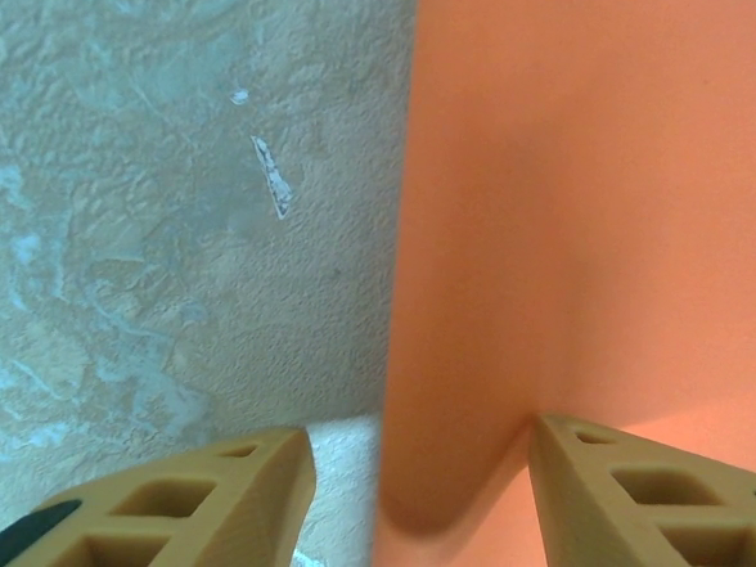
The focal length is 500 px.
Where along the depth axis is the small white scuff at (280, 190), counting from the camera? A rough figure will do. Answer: Around 74 millimeters
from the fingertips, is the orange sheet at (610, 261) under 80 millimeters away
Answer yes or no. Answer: Yes
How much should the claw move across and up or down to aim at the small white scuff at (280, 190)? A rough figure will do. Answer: Left by 19 millimeters, up by 48 millimeters
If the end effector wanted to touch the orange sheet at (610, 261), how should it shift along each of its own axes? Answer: Right by 33 millimeters, up by 34 millimeters, forward by 6 millimeters
